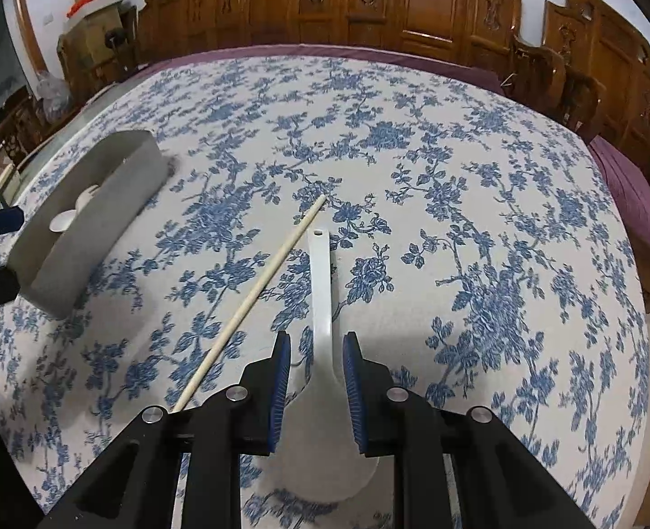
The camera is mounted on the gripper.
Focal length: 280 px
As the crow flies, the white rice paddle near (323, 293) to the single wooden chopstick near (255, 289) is 0.046 m.
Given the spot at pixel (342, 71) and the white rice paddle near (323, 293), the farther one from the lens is the spot at pixel (342, 71).
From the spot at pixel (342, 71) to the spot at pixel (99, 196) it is 0.418 m.
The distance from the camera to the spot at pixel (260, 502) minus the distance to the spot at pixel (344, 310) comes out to -0.062 m.
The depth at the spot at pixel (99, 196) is 0.177 m.
